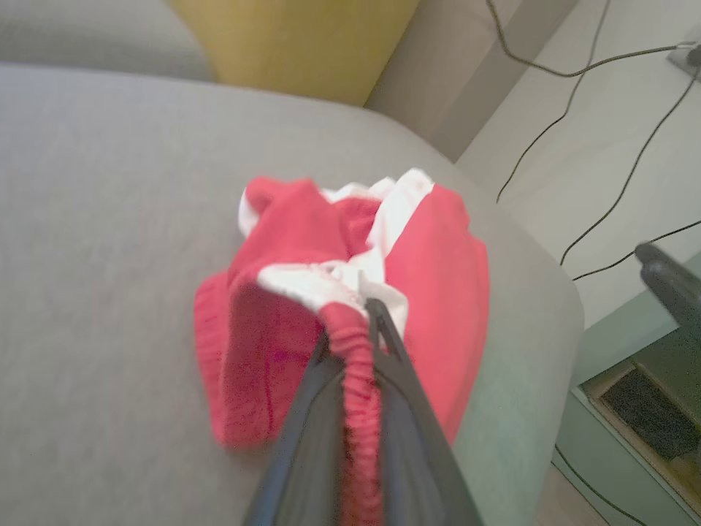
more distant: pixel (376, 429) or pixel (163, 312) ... pixel (163, 312)
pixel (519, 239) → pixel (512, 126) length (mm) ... 438
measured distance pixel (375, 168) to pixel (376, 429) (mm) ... 373
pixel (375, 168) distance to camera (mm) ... 415
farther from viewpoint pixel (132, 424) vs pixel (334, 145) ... pixel (334, 145)
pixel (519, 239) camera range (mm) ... 547
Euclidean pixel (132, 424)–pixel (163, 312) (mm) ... 53
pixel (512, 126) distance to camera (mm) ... 851
